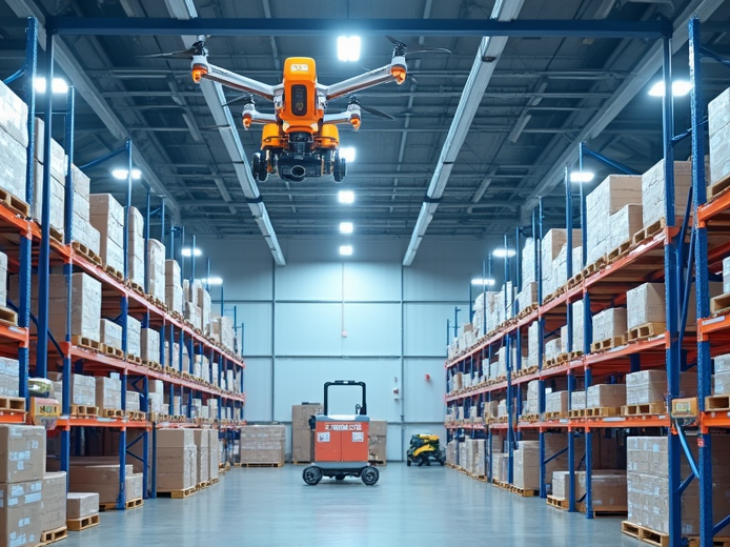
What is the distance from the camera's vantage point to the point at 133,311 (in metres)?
15.1

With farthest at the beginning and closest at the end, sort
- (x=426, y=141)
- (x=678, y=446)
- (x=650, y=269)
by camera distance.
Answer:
(x=426, y=141) → (x=650, y=269) → (x=678, y=446)

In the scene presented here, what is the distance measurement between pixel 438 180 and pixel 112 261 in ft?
31.2

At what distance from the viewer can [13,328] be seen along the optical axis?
26.8 ft

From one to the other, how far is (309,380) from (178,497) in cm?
1571

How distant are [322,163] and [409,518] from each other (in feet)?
16.0

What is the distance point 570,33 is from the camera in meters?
11.7

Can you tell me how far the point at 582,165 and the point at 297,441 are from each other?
1769 cm

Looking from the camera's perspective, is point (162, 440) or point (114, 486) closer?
point (114, 486)

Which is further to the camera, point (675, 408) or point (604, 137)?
point (604, 137)

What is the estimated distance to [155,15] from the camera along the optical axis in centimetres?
1430

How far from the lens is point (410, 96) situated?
56.8ft

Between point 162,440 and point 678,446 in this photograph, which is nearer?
point 678,446

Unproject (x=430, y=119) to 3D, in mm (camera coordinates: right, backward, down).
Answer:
(1422, -18992, -3337)

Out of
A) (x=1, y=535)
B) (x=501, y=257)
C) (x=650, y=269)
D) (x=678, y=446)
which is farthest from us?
(x=501, y=257)

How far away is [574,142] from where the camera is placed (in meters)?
18.9

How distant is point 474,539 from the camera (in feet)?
30.0

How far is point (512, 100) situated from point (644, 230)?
29.1 ft

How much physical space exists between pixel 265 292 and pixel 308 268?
5.74 feet

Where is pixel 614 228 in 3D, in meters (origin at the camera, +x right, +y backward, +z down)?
(3.01, -10.55, -0.53)

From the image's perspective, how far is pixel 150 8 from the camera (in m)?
14.0

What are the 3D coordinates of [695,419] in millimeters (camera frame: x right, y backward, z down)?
(2936, -7714, 1296)

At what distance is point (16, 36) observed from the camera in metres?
14.0
